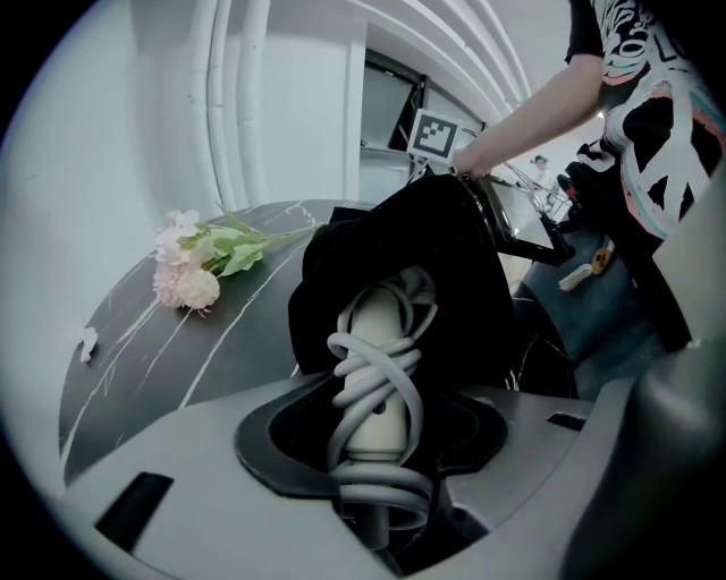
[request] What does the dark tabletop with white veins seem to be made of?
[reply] Marble or a marble-look material
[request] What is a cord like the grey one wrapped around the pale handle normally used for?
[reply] It is normally used to carry electric power to an appliance.
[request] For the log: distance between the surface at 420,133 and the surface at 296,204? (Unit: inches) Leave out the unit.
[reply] 15.6
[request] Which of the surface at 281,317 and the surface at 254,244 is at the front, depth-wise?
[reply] surface at 281,317
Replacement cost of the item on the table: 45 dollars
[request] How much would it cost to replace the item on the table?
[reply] 45 dollars
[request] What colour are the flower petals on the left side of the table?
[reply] The petals are pale pink.
